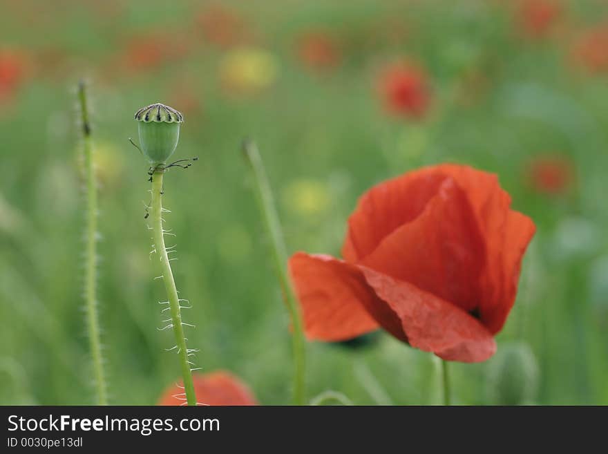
<question>Measure the straight-line distance from the poppy petal at (497, 239) to the red poppy flower at (421, 264). Answer in a sentence.</question>
<answer>The distance is about 0.8 inches.</answer>
<question>What does the red poppy flower at (421, 264) measure across? Answer in a sentence.</question>
<answer>I'd estimate 2.5 inches.</answer>
<question>What's the distance from my viewpoint to the poppy petal at (497, 239)? Tell me briefly.</question>
<answer>Roughly 11.8 inches.</answer>
<question>Let me know the depth of the red poppy flower at (421, 264). Tell me briefly.</question>
<answer>Around 12.1 inches.</answer>
